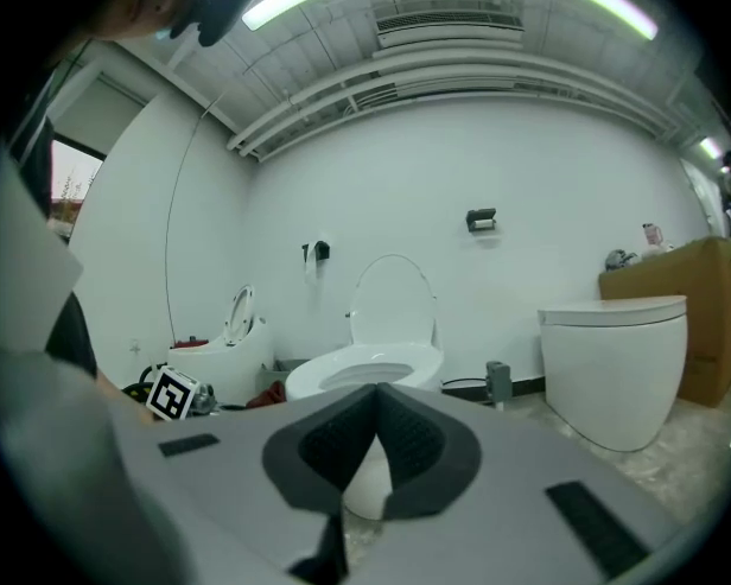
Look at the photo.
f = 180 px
Distance of pixel 234,322 from the lens?
A. 1.13 m
B. 1.64 m
C. 2.40 m

A.

does the toilet at pixel 369,374 exceed 0.36 m in distance from the camera
A. Yes
B. No

A.

How much distance separates the camera from pixel 239,209?
A. 0.28 m
B. 1.73 m
C. 0.94 m
D. 0.51 m

B.

What's the camera's distance to pixel 453,190?
A. 2.74 m
B. 1.06 m
C. 0.66 m
D. 1.70 m

B.

Report the depth value at pixel 458,157.
A. 1.51 m
B. 1.07 m

B.

Is the distance from the camera to pixel 330,233 greater than the distance to pixel 247,351?
A. Yes
B. No

A.

